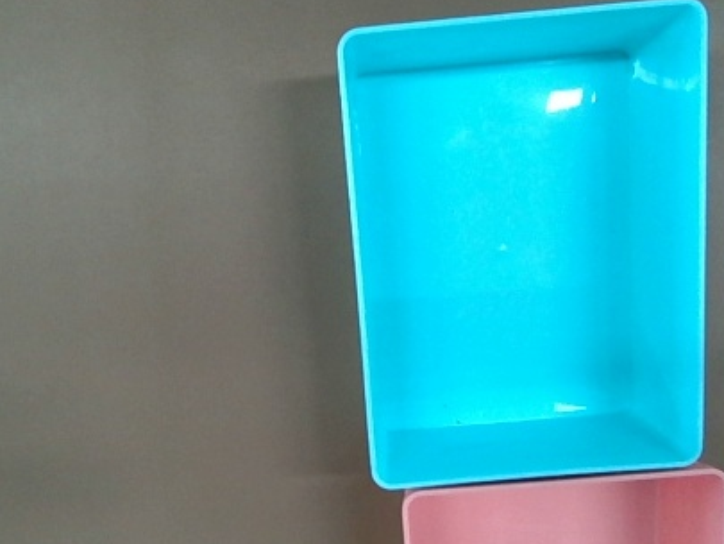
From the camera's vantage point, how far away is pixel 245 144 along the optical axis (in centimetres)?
57.5

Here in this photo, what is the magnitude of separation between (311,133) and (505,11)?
180mm

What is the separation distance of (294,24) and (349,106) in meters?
0.128

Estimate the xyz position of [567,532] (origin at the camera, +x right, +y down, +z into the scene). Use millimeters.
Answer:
(181, 229, 597)

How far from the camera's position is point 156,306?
58.2 cm

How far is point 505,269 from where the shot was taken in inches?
23.07

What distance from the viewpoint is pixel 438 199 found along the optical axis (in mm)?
581

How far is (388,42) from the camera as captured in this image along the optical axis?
0.496 metres

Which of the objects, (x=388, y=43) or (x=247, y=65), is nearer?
(x=388, y=43)

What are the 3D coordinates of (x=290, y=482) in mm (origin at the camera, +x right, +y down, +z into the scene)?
(-63, 185, 594)

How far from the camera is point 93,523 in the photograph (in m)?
0.592

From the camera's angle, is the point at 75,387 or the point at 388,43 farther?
the point at 75,387

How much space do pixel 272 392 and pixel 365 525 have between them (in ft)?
0.475

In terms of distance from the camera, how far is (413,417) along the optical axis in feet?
1.947

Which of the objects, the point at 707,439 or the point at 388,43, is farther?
the point at 707,439

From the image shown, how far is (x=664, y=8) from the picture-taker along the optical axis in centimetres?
47.6

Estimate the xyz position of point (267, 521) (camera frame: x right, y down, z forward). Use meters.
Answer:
(-0.084, 0.222, 0.595)

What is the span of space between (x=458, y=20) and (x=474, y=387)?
0.958 feet

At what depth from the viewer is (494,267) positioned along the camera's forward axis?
586 millimetres

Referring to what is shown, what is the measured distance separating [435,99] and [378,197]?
3.57 inches

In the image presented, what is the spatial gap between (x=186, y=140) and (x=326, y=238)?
0.458 ft
